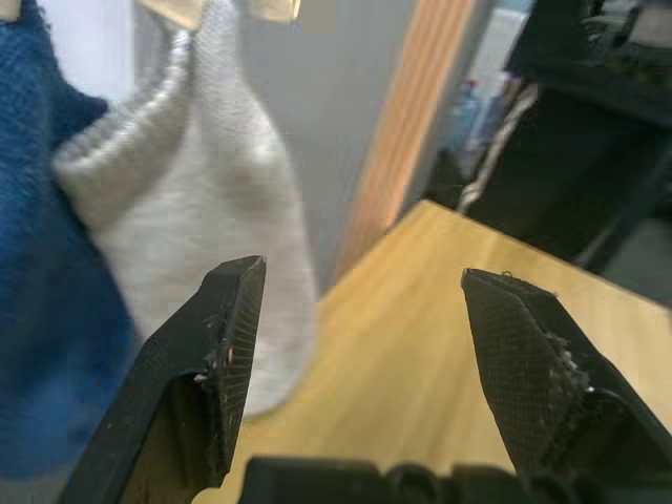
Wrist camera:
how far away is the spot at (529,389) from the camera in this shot 7.0 centimetres.
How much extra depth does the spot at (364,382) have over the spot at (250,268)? 16.6 centimetres.
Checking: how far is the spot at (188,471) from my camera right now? 6.4 centimetres.
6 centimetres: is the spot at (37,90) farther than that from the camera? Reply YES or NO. YES.
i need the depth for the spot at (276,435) 21.6 centimetres.
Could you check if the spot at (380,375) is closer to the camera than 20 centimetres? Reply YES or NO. NO.
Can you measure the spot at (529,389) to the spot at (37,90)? 12.2 centimetres.
